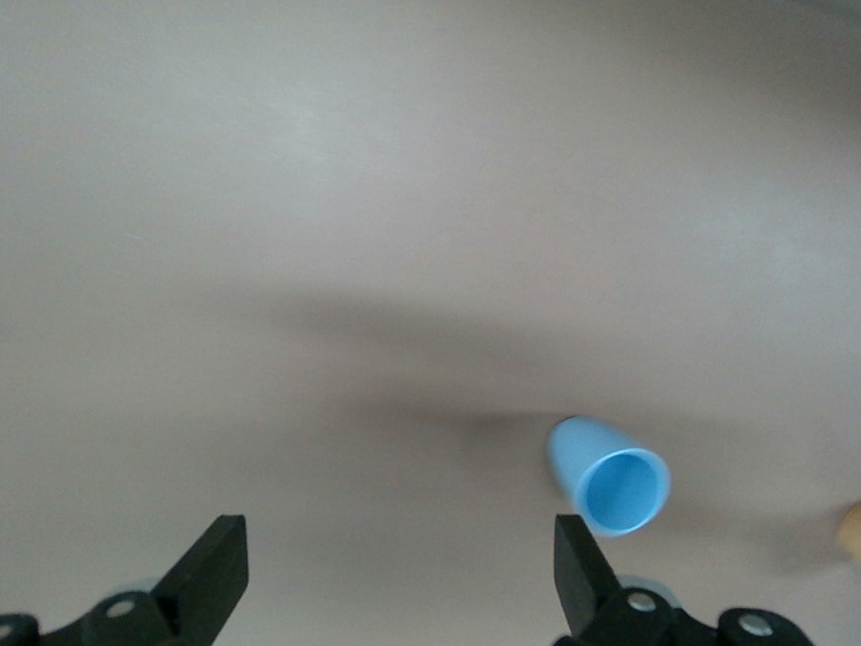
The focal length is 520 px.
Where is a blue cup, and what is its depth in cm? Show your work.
Pixel: (628, 501)
Opposite edges: (574, 417), (645, 524)
Apparent size = sqrt((645 - 574)^2 + (524 - 417)^2) = 128 px
True size: about 11.6 cm
Depth = focal length * true size / apparent size = 520 * 11.6 / 128 = 47.1 cm
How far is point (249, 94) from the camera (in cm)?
41.5
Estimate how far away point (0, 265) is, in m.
0.42
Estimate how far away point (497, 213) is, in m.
0.47
